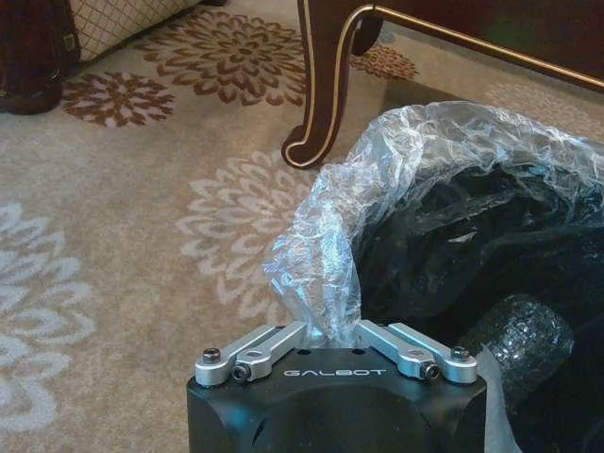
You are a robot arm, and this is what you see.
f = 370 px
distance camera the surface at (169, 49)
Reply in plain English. 97.8 cm or so.
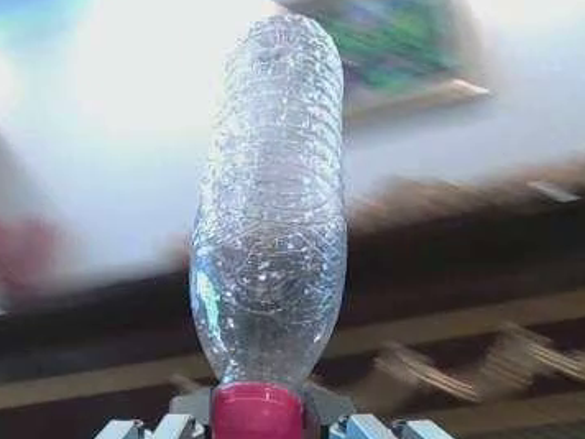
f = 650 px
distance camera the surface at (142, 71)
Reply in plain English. 297.3 cm or so.
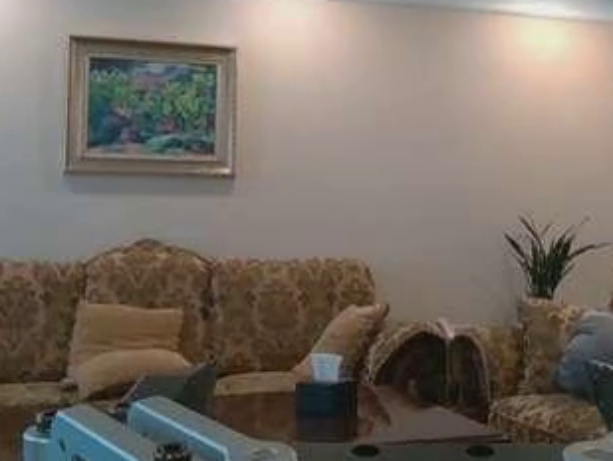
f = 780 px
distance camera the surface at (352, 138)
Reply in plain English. 403.4 cm or so.
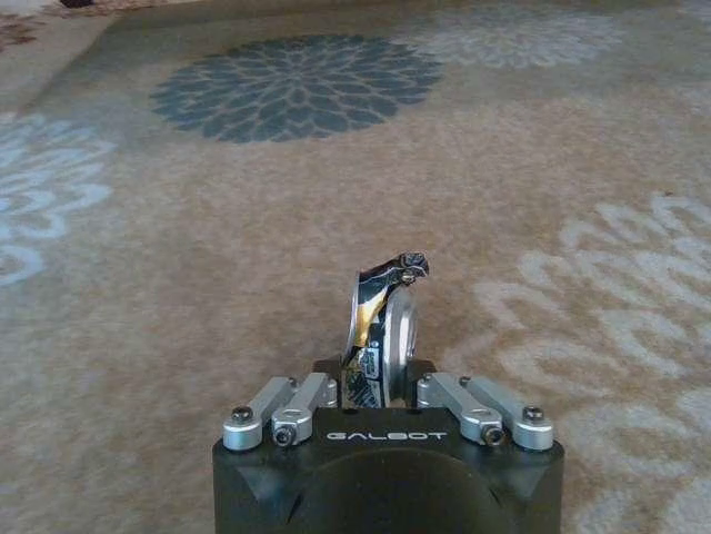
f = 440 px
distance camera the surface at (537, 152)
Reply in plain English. 40.2 cm or so.
